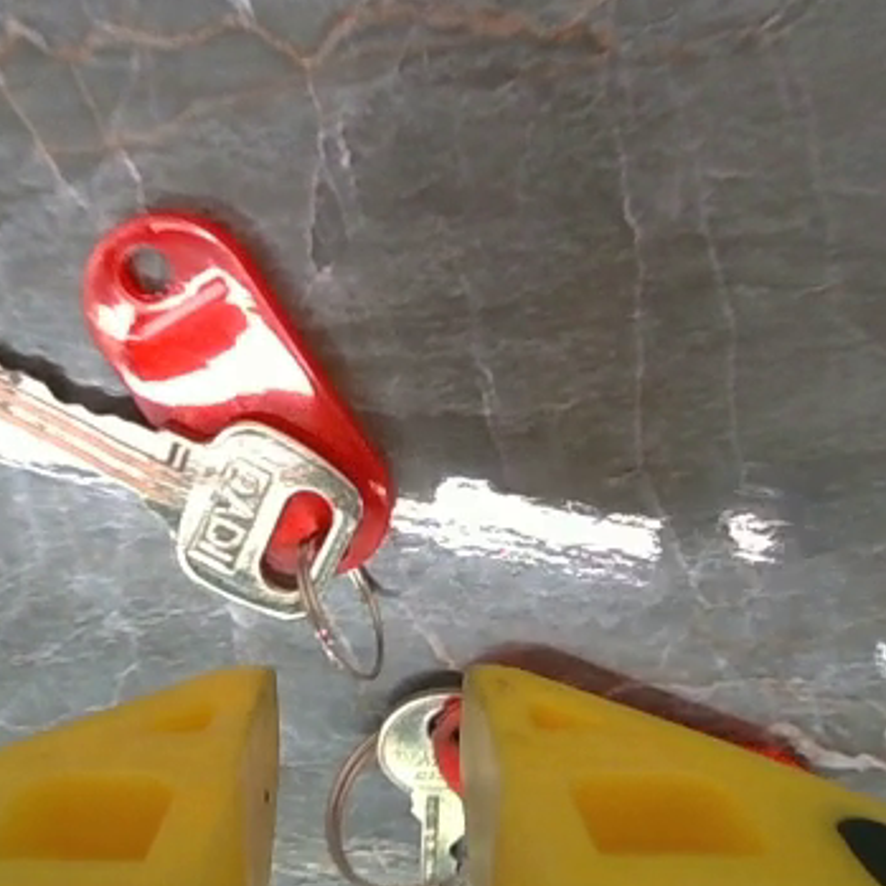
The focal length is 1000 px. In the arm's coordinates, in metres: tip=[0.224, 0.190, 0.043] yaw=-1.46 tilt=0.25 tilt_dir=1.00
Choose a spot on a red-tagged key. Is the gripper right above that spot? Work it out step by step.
Red-tagged key: pixel (211, 371)
Spot straight below the gripper: (417, 555)
Offset right in the picture ≈ -0.024 m
Offset up in the picture ≈ 0.023 m
Picture right, in the arm's axes = (cos(yaw), sin(yaw)) = (cos(-1.46), sin(-1.46)) = (0.111, -0.994)
Picture up, in the arm's axes = (-sin(yaw), cos(yaw)) = (0.994, 0.111)
Move = offset right · picture right + offset up · picture up = -0.024 · (0.111, -0.994) + 0.023 · (0.994, 0.111) = (0.020, 0.026) m
New position = tip + move = (0.224, 0.190) + (0.020, 0.026) = (0.244, 0.216) m
Length of the move = √(0.020² + 0.026²) = 0.033 m
Lined up (within 0.02 m)? 0.033 ≥ 0.02, so no
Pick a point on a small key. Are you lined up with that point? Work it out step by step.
Small key: pixel (409, 803)
Spot straight below the gripper: (417, 555)
Offset right in the picture ≈ 0.000 m
Offset up in the picture ≈ -0.038 m
Picture right, in the arm's axes = (cos(yaw), sin(yaw)) = (cos(-1.46), sin(-1.46)) = (0.111, -0.994)
Picture up, in the arm's axes = (-sin(yaw), cos(yaw)) = (0.994, 0.111)
Move = offset right · picture right + offset up · picture up = 0.000 · (0.111, -0.994) + (-0.038) · (0.994, 0.111) = (-0.038, -0.004) m
New position = tip + move = (0.224, 0.190) + (-0.038, -0.004) = (0.186, 0.186) m
Length of the move = √((-0.038)² + (-0.004)²) = 0.038 m
Lined up (within 0.02 m)? 0.038 ≥ 0.02, so no
